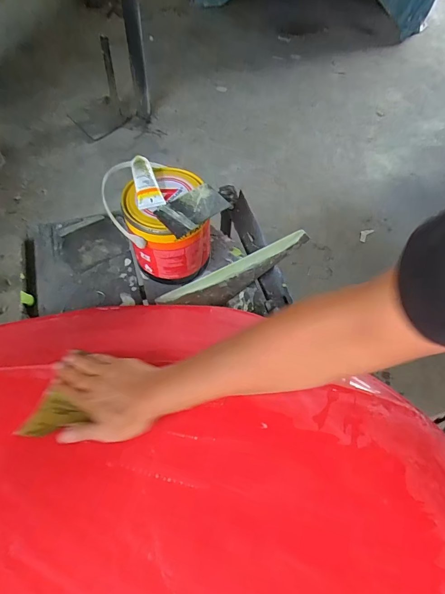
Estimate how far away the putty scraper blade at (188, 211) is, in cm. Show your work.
Edges: (165, 226), (219, 192)
Actual span ~ 10.6 cm
Span in the image = sqrt((219 - 165)**2 + (226 - 192)**2) = 64 px
Focal length ~ 350 px
Distance from the camera = focal length * actual span / span in the image = 350 * 10.6 / 64 = 58.0 cm
